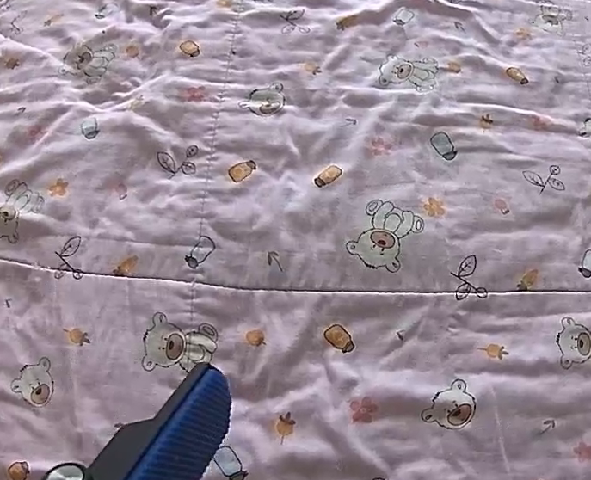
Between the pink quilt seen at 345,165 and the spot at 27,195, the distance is 27.8 cm.
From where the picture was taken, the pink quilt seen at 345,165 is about 42.8 cm away.
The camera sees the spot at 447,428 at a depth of 35.2 cm.
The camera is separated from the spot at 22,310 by 38.3 cm.
